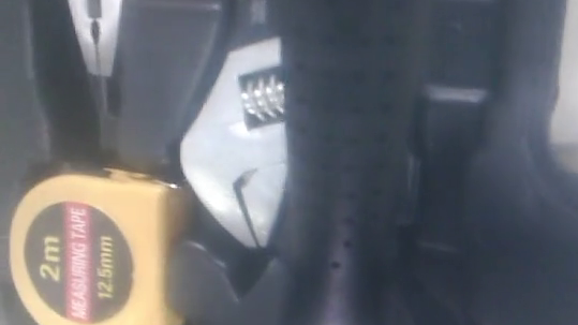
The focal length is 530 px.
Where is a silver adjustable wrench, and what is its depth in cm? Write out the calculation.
Pixel: (231, 162)
Edge pixels: (233, 50), (233, 237)
Size in the image = 237 − 50 = 187 px
Actual size ≈ 5.4 cm
Distance = focal length × actual size / size in the image = 530 × 5.4 / 187 = 15.3 cm
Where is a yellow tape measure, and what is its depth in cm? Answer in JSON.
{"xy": [91, 260], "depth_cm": 16.6}
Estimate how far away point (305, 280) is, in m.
0.103
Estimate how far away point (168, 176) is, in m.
0.159
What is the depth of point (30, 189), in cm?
16.8
